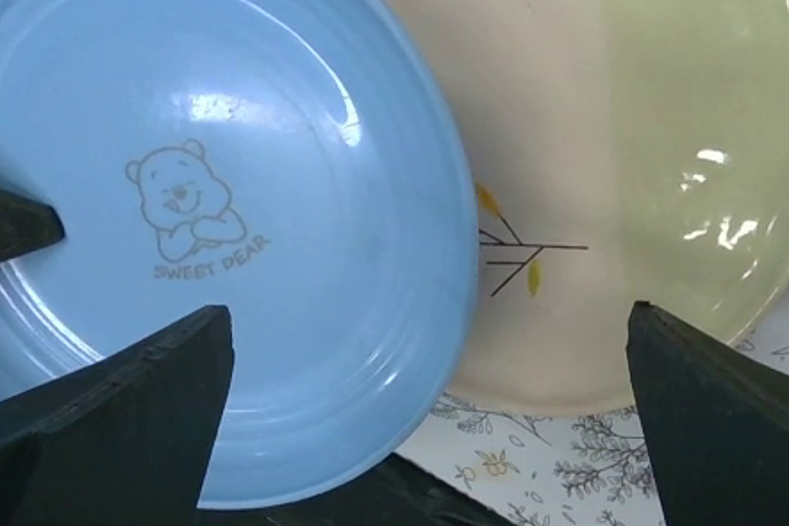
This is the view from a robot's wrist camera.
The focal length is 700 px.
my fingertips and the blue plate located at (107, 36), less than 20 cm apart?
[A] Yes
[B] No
A
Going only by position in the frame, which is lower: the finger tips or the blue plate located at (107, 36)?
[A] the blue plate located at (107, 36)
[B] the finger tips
B
